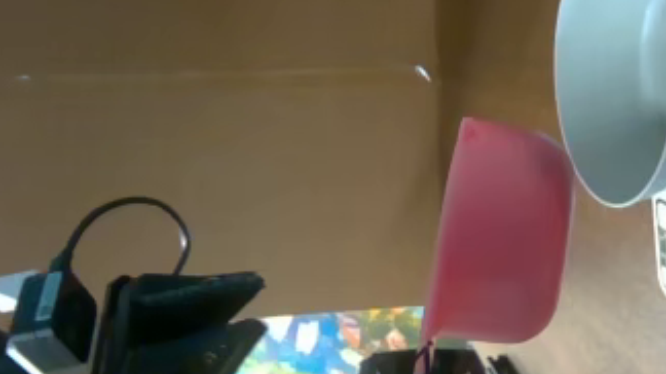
Question: Report the depth value at the spot at pixel <553, 11>. Use millimeters.
Answer: 549mm.

Question: Estimate the distance that separates the spot at pixel <227, 13> and the spot at pixel <89, 296>. Use millimeters.
Answer: 711mm.

Question: What's the depth to the spot at pixel <227, 13>? Use millimeters.
Answer: 1050mm.

Question: Distance, the spot at pixel <510, 72> to the spot at pixel <130, 66>? Use millimeters.
Answer: 622mm.

